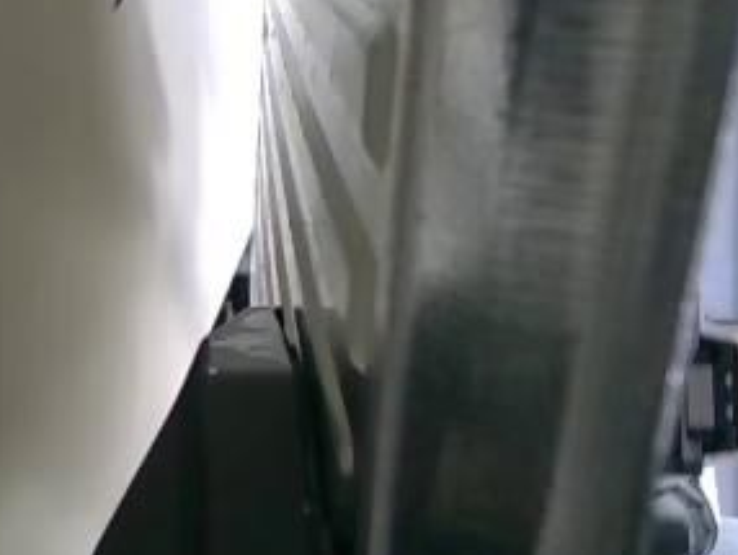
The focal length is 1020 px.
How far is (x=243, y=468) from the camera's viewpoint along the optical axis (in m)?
0.067

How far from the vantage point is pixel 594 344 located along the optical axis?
0.052 metres

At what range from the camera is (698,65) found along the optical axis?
4.8 centimetres

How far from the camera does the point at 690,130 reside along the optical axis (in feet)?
0.160

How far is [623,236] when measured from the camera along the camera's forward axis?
5.0cm

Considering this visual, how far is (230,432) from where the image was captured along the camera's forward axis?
0.228 feet

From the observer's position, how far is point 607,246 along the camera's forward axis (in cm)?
5.0

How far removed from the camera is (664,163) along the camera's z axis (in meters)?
0.049
